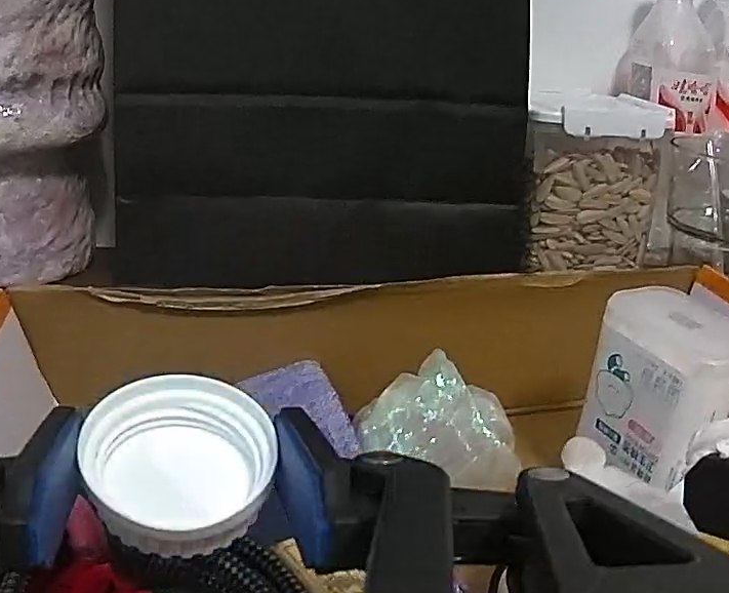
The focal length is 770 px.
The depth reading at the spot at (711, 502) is sixteen centimetres.
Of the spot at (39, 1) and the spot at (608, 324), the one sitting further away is the spot at (39, 1).
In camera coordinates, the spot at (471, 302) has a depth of thirty-three centimetres.
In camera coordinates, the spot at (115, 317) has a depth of thirty centimetres.
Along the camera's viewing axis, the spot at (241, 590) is seventeen centimetres out.
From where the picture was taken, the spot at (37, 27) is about forty-one centimetres away.
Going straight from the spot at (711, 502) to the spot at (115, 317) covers twenty-three centimetres.
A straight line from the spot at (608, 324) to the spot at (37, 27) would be thirty-five centimetres long.
